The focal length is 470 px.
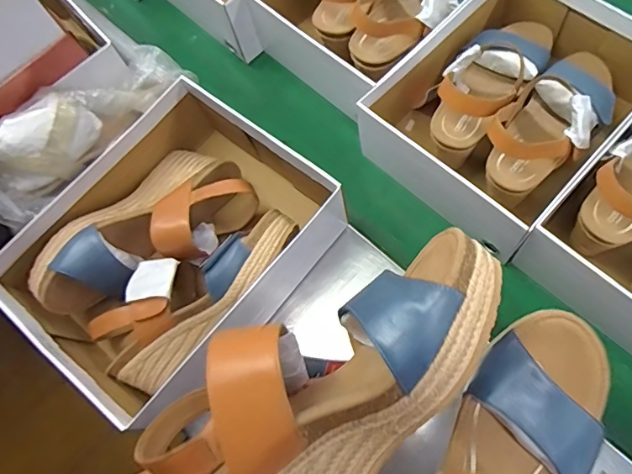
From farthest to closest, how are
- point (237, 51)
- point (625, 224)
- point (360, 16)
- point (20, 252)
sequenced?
point (237, 51)
point (360, 16)
point (20, 252)
point (625, 224)

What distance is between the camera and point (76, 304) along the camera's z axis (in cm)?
53.2

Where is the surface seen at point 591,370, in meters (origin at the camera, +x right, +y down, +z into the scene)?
(0.185, 0.090, 0.301)

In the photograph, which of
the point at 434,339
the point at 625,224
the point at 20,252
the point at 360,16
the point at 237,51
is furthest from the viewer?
the point at 237,51

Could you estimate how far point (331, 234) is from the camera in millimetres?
545

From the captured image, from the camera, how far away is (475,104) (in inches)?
19.07

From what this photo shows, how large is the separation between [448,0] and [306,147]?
0.868 feet

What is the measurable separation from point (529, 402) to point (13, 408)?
1.55 meters

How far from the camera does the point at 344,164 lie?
62.9cm

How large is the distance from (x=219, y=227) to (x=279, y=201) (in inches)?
3.74

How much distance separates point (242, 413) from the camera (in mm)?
255

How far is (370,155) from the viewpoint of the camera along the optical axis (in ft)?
1.89

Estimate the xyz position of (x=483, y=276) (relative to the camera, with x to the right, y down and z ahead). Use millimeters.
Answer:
(93, 22, 252)

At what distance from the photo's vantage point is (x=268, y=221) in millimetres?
501

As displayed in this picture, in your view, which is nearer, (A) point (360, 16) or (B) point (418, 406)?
(B) point (418, 406)

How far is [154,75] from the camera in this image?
620mm

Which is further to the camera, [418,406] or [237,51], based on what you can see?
[237,51]

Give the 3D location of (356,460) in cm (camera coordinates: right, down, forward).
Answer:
(2.5, 13.7, 28.6)

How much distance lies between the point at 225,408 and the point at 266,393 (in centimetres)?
2.4

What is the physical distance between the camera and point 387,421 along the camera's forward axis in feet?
0.89

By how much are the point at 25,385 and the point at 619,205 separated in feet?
5.17

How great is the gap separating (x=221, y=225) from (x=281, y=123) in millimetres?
179
